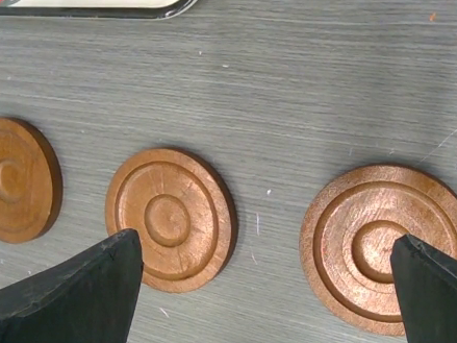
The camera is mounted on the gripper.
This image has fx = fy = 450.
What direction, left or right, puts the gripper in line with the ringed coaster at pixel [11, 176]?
Going by the photo, left.
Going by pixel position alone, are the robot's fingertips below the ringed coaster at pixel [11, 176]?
Yes.
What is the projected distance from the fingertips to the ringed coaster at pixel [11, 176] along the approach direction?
That'd be 175 mm.
